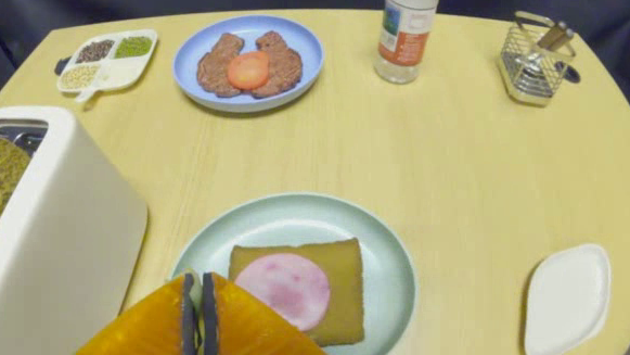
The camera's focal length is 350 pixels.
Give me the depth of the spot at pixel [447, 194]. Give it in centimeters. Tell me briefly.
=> The spot at pixel [447, 194] appears at a camera distance of 35.7 cm.
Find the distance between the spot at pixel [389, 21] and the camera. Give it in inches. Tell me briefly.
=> The z-distance from the camera to the spot at pixel [389, 21] is 14.8 in.
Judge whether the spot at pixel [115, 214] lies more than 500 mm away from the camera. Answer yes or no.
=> No
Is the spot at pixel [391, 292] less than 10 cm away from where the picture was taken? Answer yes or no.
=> No
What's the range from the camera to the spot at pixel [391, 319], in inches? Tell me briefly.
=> The spot at pixel [391, 319] appears at a camera distance of 10.5 in.
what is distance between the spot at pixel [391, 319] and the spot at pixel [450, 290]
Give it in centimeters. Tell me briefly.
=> distance from the spot at pixel [391, 319] to the spot at pixel [450, 290] is roughly 6.8 cm
